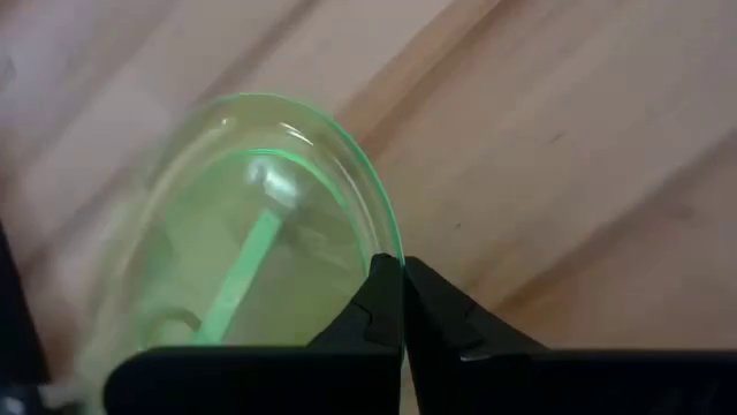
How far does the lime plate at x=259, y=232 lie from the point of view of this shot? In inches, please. 5.7 inches.
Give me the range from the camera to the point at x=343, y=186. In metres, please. 0.136 metres.
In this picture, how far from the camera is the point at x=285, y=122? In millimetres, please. 145 millimetres.
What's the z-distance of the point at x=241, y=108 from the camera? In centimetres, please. 15.2 centimetres.
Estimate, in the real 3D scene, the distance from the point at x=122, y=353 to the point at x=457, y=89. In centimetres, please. 18.0 centimetres.
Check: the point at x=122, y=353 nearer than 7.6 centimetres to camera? No.
